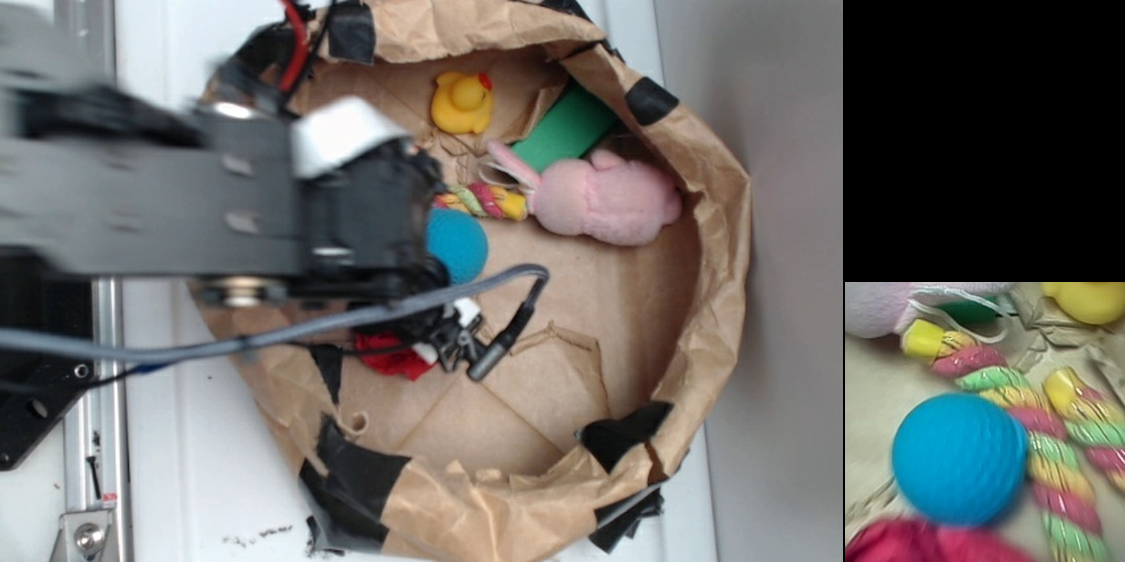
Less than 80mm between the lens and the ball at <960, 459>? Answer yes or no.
No

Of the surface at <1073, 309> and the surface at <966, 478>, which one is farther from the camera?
surface at <1073, 309>

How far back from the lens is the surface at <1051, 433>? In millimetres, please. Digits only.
141

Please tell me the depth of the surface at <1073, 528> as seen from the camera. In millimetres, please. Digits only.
133

